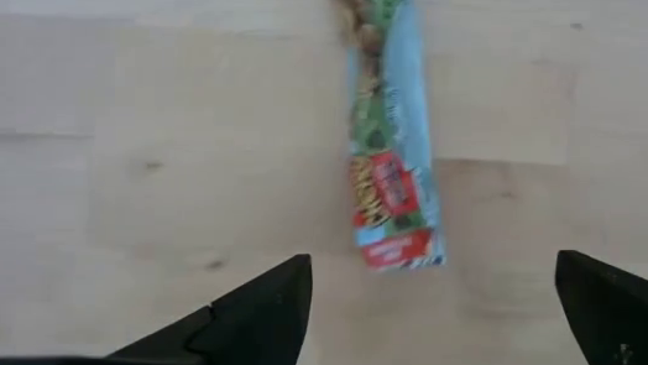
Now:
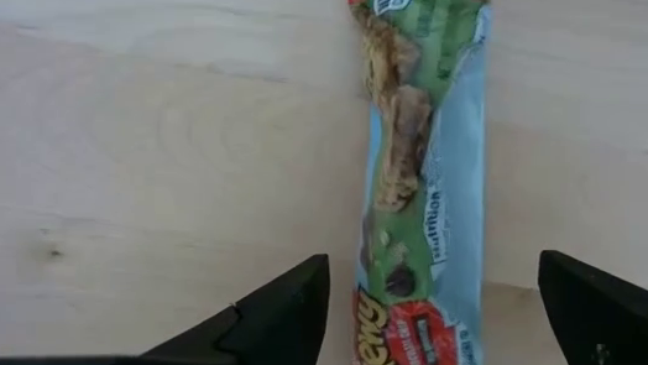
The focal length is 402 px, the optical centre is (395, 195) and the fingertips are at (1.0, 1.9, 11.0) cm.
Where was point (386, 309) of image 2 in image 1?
[369, 159]
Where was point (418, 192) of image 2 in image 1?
[381, 88]
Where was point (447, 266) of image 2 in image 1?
[405, 140]
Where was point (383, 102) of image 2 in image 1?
[354, 37]
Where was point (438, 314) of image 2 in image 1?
[402, 163]
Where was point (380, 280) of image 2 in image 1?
[363, 142]
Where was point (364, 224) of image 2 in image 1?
[350, 112]
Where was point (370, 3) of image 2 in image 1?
out of view
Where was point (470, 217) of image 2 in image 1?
[417, 107]
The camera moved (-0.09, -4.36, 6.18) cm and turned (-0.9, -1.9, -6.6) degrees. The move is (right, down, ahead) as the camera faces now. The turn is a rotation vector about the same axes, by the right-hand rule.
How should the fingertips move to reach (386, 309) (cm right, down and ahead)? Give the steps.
Match in image 1: (369, 159)
Lens distortion: small
With the camera's turn undone = (369, 159) rotated by (0.9, 1.9, 6.6) degrees = (387, 151)
Parallax in y = 151 - 309 = -158 px
Pixels from centre = 151 - 195 = -44 px
Depth = (focal length · move down - pixels from centre · move ahead) / parallax = (402 · (-4.36) - (-44) · 6.18) / (-158) = (-1752.72 - (-271.92)) / (-158) = -1480.8 / (-158) = 9.4 cm
Right of the camera = (x - centre x) · depth / focal length = (386 - 395) · 9.4 / 402 = -0.2 cm
Down from the camera = (y - centre y) · depth / focal length = (309 - 195) · 9.4 / 402 = 2.7 cm
Offset = (right, down, depth) - fingertips = (-0.2, 2.7, 9.4) - (1.0, 1.9, 11.0) = (-1.2, 0.8, -1.6) cm
Would closing now pinch that exact spot? yes
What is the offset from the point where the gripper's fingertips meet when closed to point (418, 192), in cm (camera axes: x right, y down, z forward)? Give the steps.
Match in image 1: (381, 88)
Lens distortion: small
With the camera's turn undone = (381, 88) rotated by (0.9, 1.9, 6.6) degrees = (407, 81)
Parallax in y = 81 - 192 = -111 px
Pixels from centre = 81 - 195 = -114 px
Depth = (focal length · move down - pixels from centre · move ahead) / parallax = (402 · (-4.36) - (-114) · 6.18) / (-111) = (-1752.72 - (-704.52)) / (-111) = -1048.2 / (-111) = 9.4 cm
Right of the camera = (x - centre x) · depth / focal length = (418 - 395) · 9.4 / 402 = 0.5 cm
Down from the camera = (y - centre y) · depth / focal length = (192 - 195) · 9.4 / 402 = -0.1 cm
Offset = (right, down, depth) - fingertips = (0.5, -0.1, 9.4) - (1.0, 1.9, 11.0) = (-0.5, -2.0, -1.6) cm
Would closing now pinch that exact spot? no
